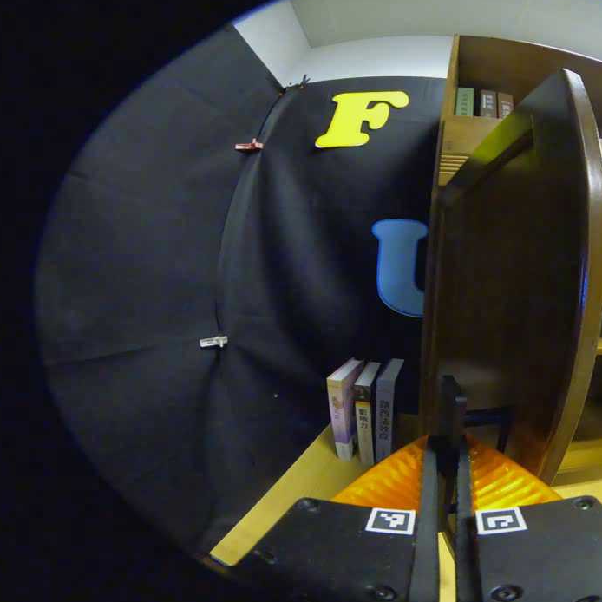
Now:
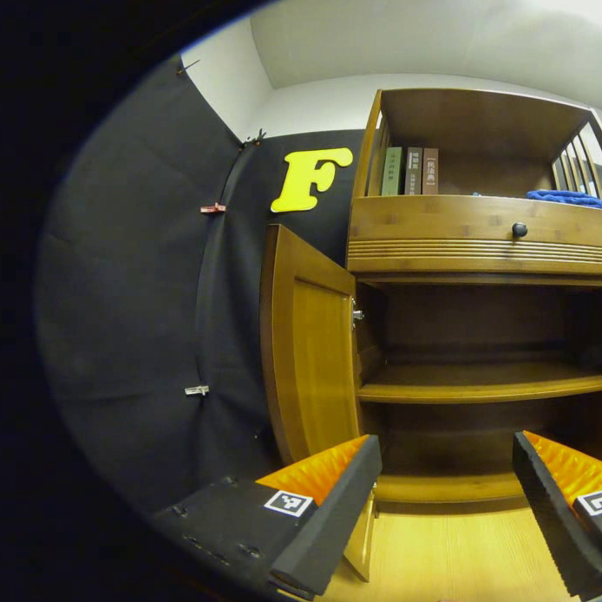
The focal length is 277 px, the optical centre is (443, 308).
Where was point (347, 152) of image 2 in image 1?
[402, 95]
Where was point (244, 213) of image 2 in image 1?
[283, 150]
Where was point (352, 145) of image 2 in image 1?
[407, 89]
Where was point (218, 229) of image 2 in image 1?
[253, 166]
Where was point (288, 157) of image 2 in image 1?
[337, 98]
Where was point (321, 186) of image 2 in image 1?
[373, 124]
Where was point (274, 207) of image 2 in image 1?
[319, 143]
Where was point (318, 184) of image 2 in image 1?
[371, 122]
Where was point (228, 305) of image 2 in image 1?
[258, 246]
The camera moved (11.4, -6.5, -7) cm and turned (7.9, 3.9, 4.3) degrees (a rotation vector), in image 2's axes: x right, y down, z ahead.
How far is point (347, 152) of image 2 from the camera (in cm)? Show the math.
In image 1: (402, 95)
Lens distortion: too large to triangulate
Depth ≈ 87.5 cm
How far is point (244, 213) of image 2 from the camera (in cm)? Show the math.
In image 1: (283, 150)
Lens distortion: too large to triangulate
Depth ≈ 76.6 cm
